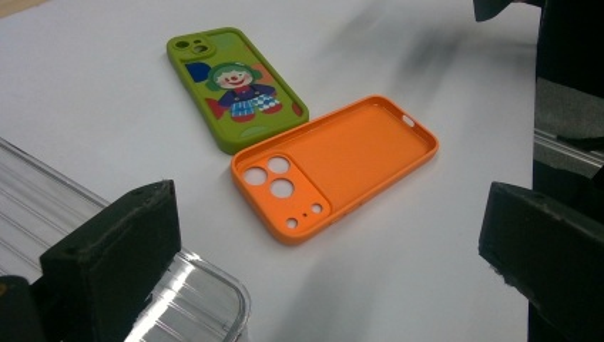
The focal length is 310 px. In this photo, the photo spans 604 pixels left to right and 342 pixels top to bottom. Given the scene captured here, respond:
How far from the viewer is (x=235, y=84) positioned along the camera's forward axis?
25.8 centimetres

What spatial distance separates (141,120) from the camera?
23.9cm

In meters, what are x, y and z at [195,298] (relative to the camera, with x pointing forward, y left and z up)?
(0.165, 0.057, -0.068)

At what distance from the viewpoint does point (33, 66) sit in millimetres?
263

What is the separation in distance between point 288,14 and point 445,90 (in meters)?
0.198

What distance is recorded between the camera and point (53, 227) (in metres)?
0.180

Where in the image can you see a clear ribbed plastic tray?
(181,299)

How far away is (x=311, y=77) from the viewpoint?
0.295 m

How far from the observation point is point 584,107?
149.6cm

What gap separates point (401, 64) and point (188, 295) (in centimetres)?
29.2

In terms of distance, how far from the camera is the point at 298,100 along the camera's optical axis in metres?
0.255

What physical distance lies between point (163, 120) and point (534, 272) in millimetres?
244

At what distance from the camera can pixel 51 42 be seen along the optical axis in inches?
11.27

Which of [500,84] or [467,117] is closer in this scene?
[467,117]

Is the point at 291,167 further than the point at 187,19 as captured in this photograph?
No

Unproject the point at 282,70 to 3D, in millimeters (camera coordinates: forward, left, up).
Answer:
(297, 19, 97)

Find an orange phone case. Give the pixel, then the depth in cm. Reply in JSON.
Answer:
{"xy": [335, 164], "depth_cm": 22.9}

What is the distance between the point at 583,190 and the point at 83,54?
51.0 cm

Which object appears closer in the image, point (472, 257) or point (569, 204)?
point (472, 257)
